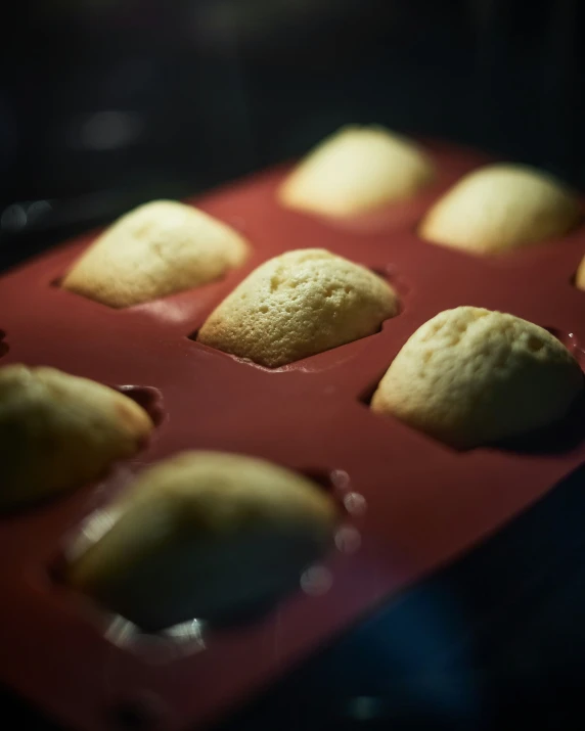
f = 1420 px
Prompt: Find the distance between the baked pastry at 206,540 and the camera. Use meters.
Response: 0.316 metres

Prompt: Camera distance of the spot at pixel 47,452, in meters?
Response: 0.346 metres

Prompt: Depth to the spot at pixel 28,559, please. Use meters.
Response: 0.326 metres

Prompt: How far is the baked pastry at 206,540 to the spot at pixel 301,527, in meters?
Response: 0.023 metres

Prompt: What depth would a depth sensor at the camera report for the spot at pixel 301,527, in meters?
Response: 0.325 metres

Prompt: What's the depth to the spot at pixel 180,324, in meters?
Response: 0.416 metres

